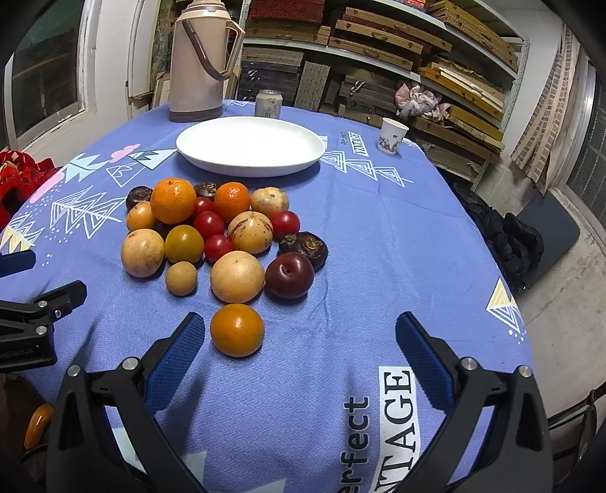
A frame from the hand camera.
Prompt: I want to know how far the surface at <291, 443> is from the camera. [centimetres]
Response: 11.2 centimetres

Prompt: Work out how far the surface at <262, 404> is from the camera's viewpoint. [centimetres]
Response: 13.0 centimetres

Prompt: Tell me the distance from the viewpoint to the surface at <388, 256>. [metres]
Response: 0.259 metres

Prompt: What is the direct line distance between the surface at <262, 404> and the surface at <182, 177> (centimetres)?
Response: 30.9 centimetres

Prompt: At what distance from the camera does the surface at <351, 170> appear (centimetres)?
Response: 40.7 centimetres

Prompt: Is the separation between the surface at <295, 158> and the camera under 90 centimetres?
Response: Yes

